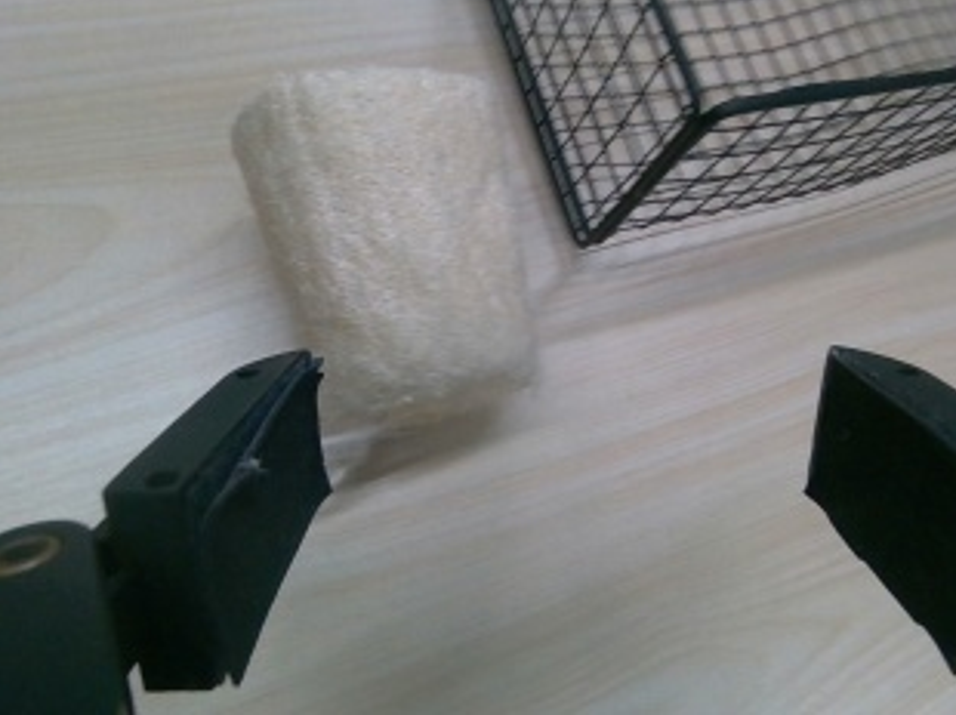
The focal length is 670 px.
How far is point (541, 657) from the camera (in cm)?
18.4
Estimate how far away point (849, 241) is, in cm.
25.1
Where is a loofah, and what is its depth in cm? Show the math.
Location: (365, 143)
Opposite edges: (282, 261), (510, 223)
Size in pixels = √((510 − 282)² + (261 − 223)²) = 231 px
Real size ≈ 5.2 cm
Distance from the camera = focal length × real size / size in pixels = 670 × 5.2 / 231 = 15.1 cm
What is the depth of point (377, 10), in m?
0.228
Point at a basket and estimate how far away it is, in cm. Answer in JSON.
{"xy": [741, 75], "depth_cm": 26.1}
